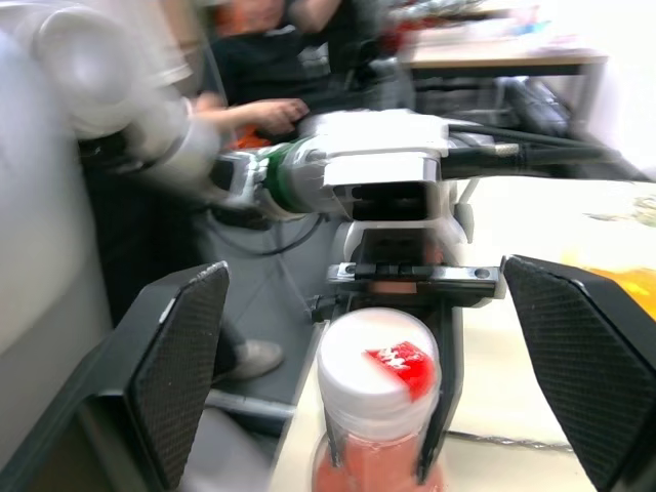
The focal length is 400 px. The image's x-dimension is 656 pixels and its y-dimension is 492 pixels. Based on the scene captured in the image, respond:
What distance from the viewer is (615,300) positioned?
0.070 meters

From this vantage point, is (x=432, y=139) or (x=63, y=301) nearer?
(x=432, y=139)

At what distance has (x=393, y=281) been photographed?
17.5 centimetres

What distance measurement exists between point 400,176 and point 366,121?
3.0cm

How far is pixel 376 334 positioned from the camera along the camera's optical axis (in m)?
0.133

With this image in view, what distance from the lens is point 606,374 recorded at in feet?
0.213

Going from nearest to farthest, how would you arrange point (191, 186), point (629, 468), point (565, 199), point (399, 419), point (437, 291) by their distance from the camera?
point (629, 468) < point (399, 419) < point (437, 291) < point (191, 186) < point (565, 199)

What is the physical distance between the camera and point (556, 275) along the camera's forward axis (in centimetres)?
8.0

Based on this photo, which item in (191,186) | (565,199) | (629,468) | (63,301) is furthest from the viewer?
(565,199)

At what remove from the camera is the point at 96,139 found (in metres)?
0.253

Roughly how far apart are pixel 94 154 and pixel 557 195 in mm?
598

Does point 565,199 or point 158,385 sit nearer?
point 158,385

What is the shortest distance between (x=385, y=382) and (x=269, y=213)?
27.1cm

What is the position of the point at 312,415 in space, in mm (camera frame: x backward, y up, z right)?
(-313, -137, -12)

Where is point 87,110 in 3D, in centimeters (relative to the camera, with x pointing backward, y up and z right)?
(-23.0, 7.6, -13.9)

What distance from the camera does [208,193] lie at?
14.13 inches

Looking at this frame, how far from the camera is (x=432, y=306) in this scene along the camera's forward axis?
17.6 centimetres

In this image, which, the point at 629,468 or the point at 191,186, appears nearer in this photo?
the point at 629,468

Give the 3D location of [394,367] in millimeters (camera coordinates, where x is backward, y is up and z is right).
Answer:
(-115, -36, 19)

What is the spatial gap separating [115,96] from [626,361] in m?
0.270

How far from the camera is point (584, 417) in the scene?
0.071 m

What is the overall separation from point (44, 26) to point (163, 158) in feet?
0.383

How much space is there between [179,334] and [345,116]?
11.5 centimetres
